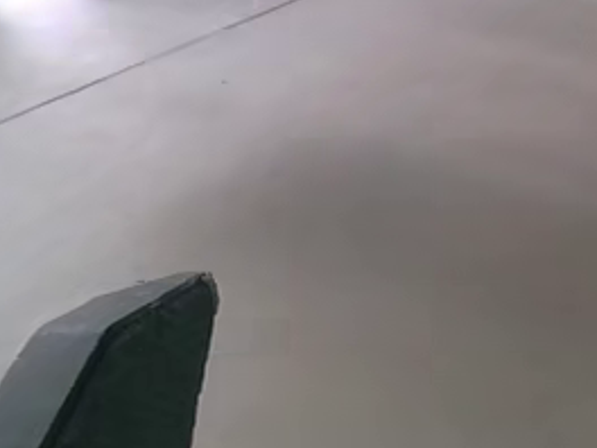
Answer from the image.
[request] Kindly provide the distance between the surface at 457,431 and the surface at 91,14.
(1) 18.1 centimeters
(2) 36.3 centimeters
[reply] 2
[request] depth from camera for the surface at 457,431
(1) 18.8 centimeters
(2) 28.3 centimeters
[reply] 1
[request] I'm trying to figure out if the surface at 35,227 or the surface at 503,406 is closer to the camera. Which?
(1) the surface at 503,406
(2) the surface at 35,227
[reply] 1
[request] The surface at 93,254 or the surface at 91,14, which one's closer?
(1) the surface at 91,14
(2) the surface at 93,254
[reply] 2
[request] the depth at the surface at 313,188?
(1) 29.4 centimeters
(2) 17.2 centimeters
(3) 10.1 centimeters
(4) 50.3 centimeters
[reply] 1
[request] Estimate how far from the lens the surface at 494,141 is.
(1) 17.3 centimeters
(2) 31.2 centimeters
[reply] 2
